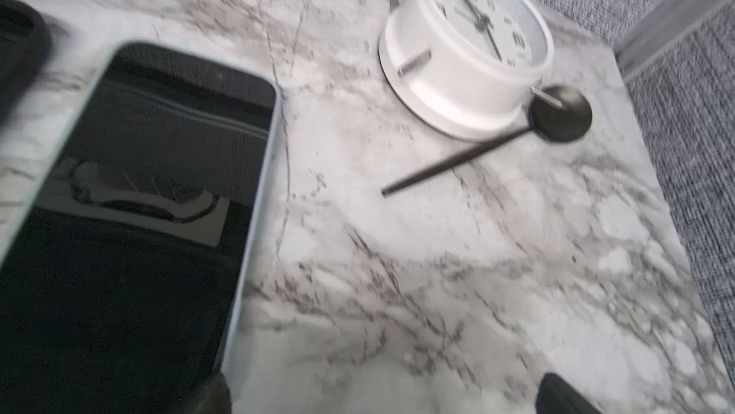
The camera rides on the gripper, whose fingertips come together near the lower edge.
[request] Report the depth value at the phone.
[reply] Maybe 11.7 cm.
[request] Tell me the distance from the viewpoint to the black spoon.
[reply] It's 26.4 cm away.
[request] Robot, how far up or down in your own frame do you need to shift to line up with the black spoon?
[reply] Approximately 3.4 cm up.
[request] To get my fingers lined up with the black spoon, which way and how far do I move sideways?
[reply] 14.7 cm right, approximately.
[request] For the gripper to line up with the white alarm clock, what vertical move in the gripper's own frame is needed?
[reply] Approximately 8.5 cm up.
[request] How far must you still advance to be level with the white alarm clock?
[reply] 15.5 cm from the fingertips.
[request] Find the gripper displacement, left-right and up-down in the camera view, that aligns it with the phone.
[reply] Shift it 9.9 cm left and 2.5 cm up.
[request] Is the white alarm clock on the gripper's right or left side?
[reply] Right!
